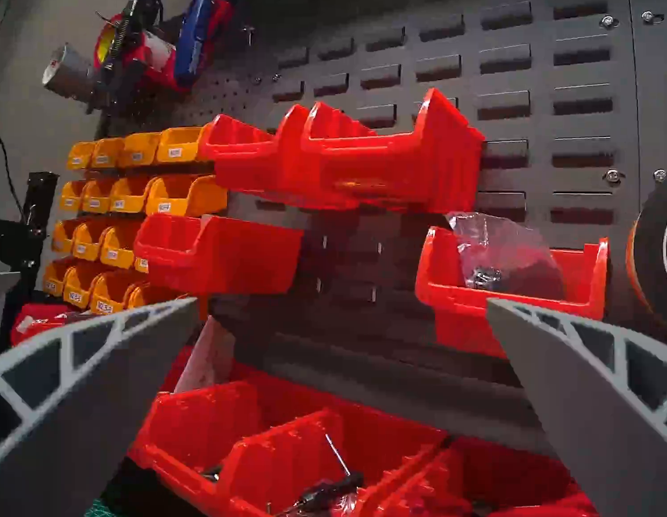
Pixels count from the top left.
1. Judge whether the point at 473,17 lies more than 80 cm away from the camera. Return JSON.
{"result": false}
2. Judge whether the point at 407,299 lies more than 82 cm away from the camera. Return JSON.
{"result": false}
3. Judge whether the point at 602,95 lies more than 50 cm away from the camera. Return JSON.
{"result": false}
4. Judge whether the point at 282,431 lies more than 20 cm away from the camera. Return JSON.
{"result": true}
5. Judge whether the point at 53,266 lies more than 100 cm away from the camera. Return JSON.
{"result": false}
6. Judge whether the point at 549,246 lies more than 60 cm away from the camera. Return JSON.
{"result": false}
